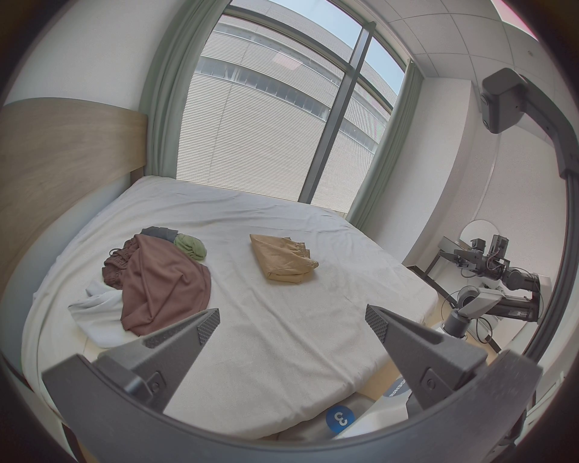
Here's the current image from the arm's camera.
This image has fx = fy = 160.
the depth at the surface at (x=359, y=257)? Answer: 92 centimetres from the camera.
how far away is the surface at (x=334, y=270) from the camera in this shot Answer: Estimated at 71 centimetres.
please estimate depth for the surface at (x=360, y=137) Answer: About 160 centimetres from the camera.
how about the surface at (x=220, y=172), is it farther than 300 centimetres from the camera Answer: No.
